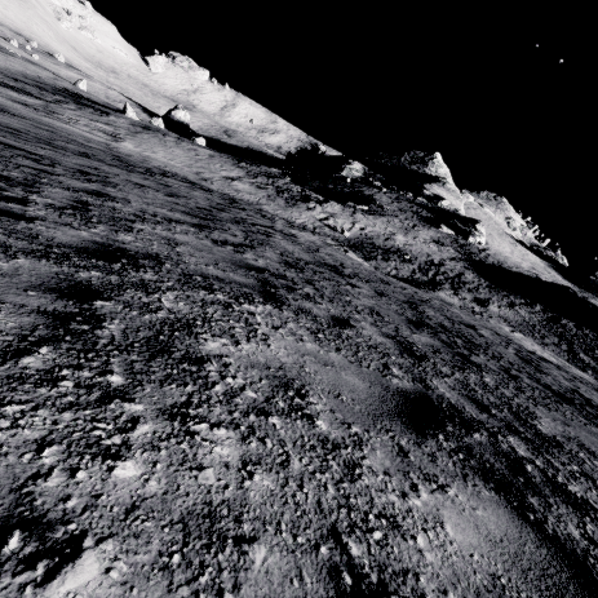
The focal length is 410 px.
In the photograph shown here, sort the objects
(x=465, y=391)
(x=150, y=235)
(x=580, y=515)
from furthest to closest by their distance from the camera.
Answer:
(x=150, y=235)
(x=465, y=391)
(x=580, y=515)

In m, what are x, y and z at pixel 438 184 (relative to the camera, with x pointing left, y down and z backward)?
(-22.26, -18.39, -69.85)

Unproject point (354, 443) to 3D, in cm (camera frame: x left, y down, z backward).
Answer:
(-29, 79, -223)

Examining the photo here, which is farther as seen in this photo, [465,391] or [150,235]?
[150,235]

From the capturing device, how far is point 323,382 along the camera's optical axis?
9.76 ft

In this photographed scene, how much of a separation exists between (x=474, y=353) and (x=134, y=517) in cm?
862

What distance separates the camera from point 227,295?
4215mm

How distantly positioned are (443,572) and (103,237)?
4448 mm

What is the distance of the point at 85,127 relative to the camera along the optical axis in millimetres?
24752

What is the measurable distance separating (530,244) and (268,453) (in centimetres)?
9080

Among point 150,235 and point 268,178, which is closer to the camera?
point 150,235

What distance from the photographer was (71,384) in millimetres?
1482

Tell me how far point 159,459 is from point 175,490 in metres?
0.14

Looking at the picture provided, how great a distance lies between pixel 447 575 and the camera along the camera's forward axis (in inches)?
59.5

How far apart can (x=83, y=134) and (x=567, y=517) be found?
78.9 ft

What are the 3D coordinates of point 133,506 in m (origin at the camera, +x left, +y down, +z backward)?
(0.46, 0.58, -1.09)

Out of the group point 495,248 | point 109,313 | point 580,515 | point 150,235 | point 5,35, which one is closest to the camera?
point 109,313

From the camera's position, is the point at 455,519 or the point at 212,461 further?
the point at 455,519

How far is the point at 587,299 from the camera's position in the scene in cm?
3742

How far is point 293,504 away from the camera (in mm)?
1460

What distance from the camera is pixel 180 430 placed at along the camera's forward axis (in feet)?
5.06

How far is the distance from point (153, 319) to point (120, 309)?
0.66 feet

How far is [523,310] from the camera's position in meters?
28.5
